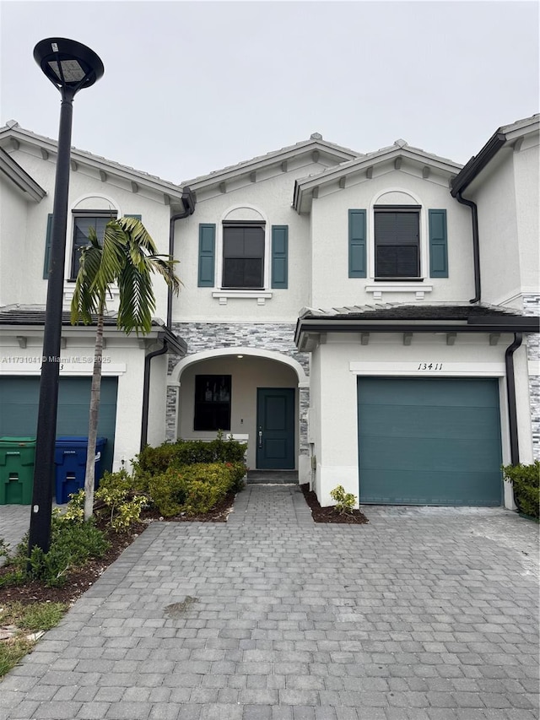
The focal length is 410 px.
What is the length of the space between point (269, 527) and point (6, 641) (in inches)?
149

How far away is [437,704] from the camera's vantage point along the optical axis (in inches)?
106

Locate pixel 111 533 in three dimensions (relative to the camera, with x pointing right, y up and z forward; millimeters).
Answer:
(-2267, -2491, 5926)

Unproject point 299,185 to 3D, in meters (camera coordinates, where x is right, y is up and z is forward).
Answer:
(0.69, 4.05, 9.59)

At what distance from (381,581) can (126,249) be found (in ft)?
17.5

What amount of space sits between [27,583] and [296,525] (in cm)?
371

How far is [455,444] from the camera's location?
25.1 feet

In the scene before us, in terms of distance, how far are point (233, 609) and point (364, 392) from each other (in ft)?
15.6

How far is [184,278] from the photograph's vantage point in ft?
34.2

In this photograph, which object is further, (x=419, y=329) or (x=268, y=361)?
(x=268, y=361)

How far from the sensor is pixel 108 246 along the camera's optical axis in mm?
5535

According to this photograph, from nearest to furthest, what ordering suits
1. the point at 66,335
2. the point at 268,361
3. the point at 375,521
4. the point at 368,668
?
the point at 368,668
the point at 375,521
the point at 66,335
the point at 268,361

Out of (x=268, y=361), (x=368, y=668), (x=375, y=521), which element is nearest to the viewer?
(x=368, y=668)

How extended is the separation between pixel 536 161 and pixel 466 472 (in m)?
6.21

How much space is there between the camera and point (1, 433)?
8484 mm

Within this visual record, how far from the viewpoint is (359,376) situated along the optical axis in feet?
25.5

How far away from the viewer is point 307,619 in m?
3.73

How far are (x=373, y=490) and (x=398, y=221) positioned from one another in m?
6.35

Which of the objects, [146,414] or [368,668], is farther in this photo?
[146,414]

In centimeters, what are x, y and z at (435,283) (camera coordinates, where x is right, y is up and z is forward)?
(393, 182, 980)

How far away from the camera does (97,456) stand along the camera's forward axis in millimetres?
7766

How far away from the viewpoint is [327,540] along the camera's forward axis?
5809mm

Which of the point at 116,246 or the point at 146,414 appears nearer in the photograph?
the point at 116,246
